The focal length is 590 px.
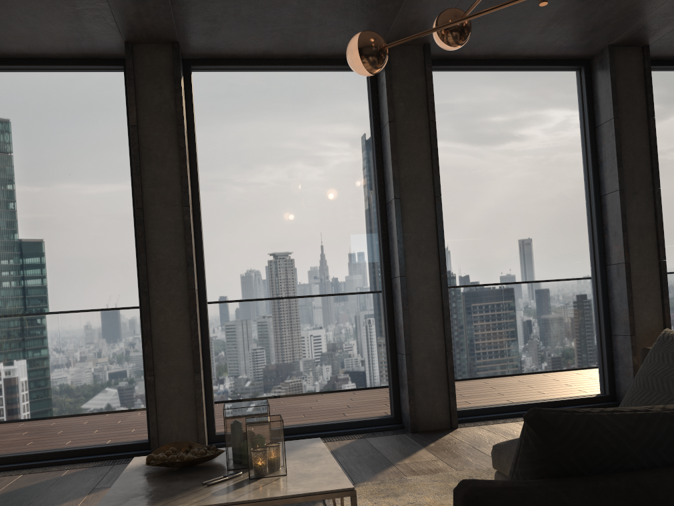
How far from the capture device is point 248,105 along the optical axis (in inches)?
188

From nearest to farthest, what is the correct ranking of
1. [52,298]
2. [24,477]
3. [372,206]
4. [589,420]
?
[589,420] < [24,477] < [52,298] < [372,206]

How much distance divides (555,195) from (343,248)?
191 centimetres

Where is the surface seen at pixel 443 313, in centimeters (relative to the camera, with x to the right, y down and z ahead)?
(83, 47, 457)

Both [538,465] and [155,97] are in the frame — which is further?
[155,97]

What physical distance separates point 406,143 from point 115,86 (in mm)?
2274

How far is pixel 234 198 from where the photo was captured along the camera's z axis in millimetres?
4678

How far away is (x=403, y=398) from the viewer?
4575 millimetres

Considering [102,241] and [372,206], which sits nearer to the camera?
[102,241]

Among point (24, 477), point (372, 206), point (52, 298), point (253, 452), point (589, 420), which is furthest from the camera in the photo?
point (372, 206)

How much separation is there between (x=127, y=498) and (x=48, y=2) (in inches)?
124

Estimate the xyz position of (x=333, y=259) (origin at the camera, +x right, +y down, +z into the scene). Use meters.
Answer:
(-0.03, 0.05, 4.75)

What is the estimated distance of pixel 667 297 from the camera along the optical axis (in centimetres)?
487

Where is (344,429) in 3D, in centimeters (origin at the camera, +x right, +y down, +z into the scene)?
(6, 139, 457)

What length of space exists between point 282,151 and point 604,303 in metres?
3.02

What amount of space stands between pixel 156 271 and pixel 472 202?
103 inches

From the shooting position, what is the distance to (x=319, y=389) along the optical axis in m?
4.61

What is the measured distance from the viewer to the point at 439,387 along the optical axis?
4.50 meters

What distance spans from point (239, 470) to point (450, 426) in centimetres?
248

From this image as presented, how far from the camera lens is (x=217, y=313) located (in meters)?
4.55

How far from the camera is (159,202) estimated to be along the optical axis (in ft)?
14.2

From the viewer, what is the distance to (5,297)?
4.32 meters

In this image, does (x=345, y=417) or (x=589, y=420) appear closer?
(x=589, y=420)
